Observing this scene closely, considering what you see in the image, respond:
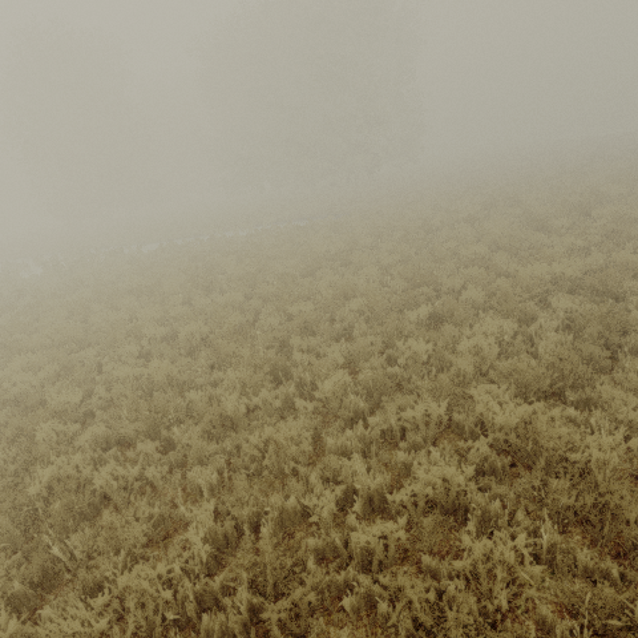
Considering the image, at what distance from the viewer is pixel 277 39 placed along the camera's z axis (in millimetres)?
34408

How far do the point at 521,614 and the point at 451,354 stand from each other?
3.81 m

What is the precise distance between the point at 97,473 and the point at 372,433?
3.28 m

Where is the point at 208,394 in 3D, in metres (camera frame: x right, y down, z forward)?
(-1.76, 1.17, 6.61)

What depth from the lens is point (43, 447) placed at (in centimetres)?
534

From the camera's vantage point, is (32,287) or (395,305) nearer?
(395,305)

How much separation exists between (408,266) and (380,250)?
12.8 ft

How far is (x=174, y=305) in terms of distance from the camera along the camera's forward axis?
39.6 ft

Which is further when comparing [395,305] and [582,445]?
[395,305]

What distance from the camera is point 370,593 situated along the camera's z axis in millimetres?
3587

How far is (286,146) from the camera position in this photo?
114 feet

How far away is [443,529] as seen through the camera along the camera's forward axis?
412 centimetres

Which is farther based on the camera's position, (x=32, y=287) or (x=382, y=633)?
(x=32, y=287)

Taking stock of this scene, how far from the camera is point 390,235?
16276mm

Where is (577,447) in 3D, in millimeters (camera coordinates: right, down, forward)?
(2621, 1303, 4570)

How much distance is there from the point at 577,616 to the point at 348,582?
1681 mm

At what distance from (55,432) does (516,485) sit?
6.24 m

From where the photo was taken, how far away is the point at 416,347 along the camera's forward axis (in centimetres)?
666

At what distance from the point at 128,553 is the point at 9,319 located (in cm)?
1129

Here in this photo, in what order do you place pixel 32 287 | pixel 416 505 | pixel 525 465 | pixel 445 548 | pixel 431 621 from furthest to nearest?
1. pixel 32 287
2. pixel 525 465
3. pixel 416 505
4. pixel 445 548
5. pixel 431 621

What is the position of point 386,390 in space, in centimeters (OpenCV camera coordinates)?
(95, 103, 629)

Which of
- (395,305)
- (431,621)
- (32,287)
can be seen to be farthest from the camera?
(32,287)
